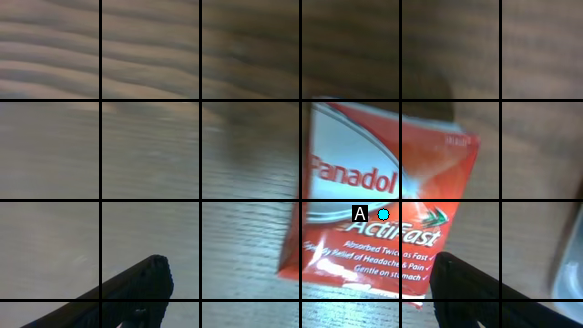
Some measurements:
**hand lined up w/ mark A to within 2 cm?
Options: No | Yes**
No

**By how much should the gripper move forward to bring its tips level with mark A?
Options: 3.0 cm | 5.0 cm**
3.0 cm

